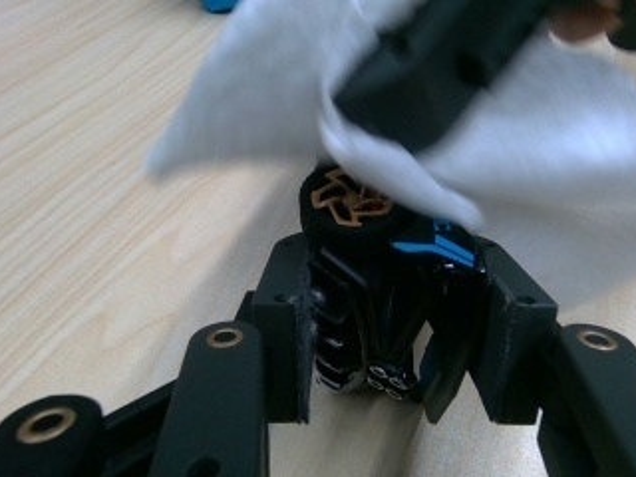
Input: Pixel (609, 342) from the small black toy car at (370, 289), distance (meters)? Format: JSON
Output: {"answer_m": 0.040}
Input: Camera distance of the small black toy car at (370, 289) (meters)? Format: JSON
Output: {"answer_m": 0.081}
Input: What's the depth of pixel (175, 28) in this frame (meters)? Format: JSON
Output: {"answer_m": 0.278}
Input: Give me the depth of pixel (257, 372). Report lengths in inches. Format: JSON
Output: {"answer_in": 2.4}
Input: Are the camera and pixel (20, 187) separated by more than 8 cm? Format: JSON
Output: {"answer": true}
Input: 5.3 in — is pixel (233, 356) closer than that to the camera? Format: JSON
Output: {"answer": true}
